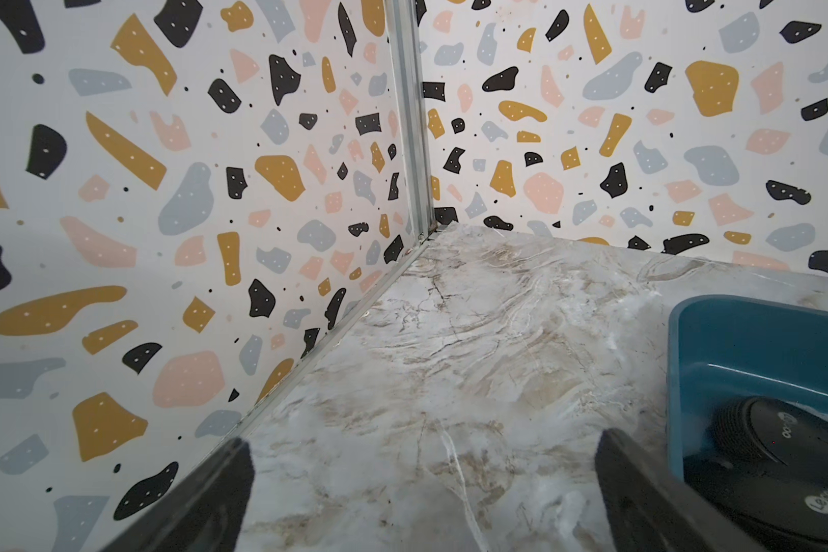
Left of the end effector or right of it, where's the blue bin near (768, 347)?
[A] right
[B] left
A

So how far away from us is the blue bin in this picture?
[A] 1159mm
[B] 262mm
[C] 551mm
B

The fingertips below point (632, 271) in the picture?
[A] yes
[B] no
A

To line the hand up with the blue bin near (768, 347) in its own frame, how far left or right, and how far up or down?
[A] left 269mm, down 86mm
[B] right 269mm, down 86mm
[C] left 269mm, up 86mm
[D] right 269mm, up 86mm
B

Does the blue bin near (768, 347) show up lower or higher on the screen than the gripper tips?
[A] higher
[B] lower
A

